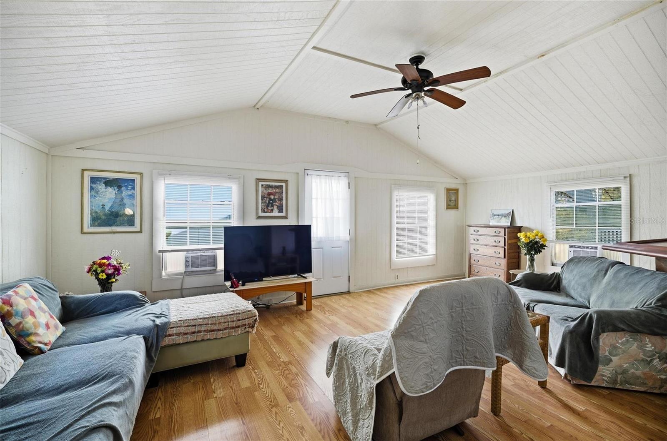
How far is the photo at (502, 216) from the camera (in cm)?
556.8
